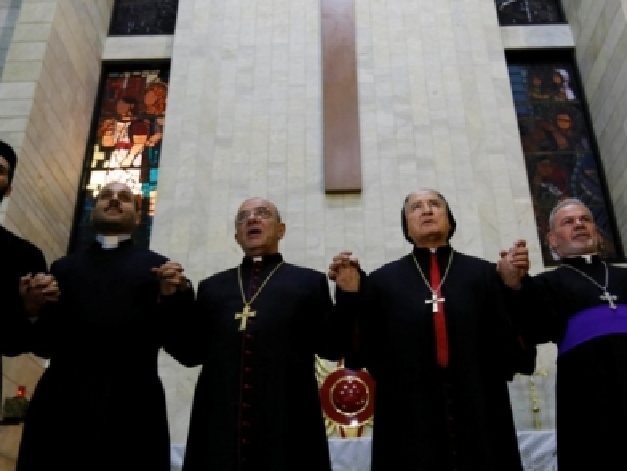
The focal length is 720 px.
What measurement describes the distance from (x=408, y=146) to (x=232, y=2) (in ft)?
8.59

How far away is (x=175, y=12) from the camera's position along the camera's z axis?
8911mm

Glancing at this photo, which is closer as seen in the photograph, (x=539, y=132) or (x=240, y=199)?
(x=240, y=199)

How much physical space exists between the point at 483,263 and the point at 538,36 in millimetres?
6124

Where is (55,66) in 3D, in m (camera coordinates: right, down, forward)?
(-2.38, -1.56, 6.94)

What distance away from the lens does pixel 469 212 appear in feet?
20.3

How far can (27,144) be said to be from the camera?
621 cm

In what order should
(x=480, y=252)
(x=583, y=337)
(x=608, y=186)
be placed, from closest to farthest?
(x=583, y=337), (x=480, y=252), (x=608, y=186)

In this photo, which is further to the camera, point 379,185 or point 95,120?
point 95,120

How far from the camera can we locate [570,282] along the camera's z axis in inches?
112

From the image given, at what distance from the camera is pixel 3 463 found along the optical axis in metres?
4.84

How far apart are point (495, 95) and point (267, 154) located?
2.27 metres

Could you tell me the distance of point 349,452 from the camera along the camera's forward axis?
4061 millimetres

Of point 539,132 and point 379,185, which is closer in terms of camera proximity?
point 379,185

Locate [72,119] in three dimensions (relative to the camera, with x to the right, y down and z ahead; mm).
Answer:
(-2356, -1137, 7326)

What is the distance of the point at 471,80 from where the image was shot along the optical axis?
7.00 m

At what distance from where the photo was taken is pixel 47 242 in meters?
6.39

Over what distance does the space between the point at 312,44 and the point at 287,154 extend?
54.9 inches

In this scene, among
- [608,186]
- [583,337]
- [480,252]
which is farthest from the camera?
[608,186]

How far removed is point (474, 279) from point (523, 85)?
586 centimetres

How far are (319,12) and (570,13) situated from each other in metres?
2.97

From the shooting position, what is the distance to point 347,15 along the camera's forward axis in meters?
7.41

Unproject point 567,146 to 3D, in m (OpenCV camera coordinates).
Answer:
(2.72, -0.95, 7.55)
